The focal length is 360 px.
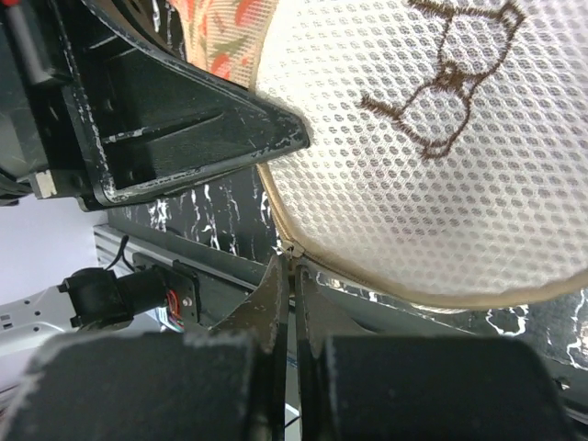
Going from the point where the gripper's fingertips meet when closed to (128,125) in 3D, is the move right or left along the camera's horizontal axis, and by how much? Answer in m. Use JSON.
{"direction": "left", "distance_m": 0.070}

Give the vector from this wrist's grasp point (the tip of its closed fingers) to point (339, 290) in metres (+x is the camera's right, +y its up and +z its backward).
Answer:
(0.041, -0.043, -0.189)

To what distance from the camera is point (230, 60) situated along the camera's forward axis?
29.5 centimetres

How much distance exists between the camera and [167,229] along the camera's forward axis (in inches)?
21.56

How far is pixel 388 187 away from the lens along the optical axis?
5.12 inches

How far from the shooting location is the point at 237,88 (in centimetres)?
14.5

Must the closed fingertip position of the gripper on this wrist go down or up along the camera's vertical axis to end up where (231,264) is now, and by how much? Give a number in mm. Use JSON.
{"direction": "down", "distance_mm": 31}

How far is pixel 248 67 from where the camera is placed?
284 mm

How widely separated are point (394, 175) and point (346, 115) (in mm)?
29

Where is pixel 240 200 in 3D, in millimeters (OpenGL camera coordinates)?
(-66, 27, -413)

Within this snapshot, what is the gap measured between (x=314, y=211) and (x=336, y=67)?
0.186 feet

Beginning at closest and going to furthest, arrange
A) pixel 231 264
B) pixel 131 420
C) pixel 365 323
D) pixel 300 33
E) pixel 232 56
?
pixel 131 420 → pixel 365 323 → pixel 300 33 → pixel 232 56 → pixel 231 264

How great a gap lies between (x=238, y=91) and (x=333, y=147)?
4.5 centimetres

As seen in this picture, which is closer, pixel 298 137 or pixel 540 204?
pixel 540 204

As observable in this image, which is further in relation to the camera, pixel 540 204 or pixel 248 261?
pixel 248 261

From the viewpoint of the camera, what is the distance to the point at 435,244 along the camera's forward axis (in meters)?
0.127

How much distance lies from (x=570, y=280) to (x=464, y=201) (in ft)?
0.149

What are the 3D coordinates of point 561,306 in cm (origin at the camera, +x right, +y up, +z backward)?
(16.3, -5.1, -21.9)

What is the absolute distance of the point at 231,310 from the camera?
3.42 inches

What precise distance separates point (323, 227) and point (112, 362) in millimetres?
109

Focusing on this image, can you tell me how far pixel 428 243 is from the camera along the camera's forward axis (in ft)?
0.417

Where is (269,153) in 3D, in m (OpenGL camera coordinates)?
(-0.011, 0.028, -0.145)

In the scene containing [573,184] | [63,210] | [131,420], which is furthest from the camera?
[63,210]

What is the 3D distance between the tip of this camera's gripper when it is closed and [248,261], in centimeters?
28.5

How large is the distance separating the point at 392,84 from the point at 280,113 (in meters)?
0.043

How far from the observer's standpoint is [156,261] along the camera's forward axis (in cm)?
57.6

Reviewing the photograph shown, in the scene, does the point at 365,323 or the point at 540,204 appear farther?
the point at 540,204
